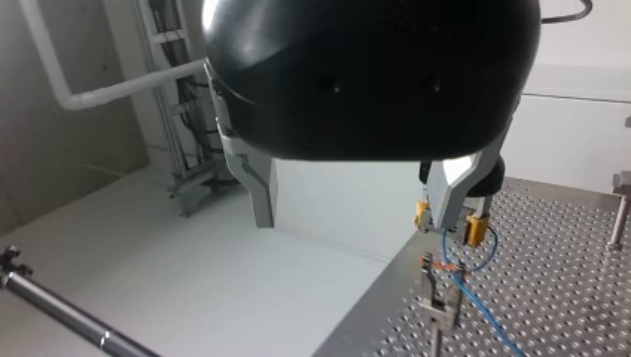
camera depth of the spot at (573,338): 0.49 m
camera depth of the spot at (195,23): 2.03 m
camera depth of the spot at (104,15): 2.33 m
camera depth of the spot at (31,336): 1.50 m
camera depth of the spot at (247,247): 1.88 m
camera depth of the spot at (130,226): 2.12 m
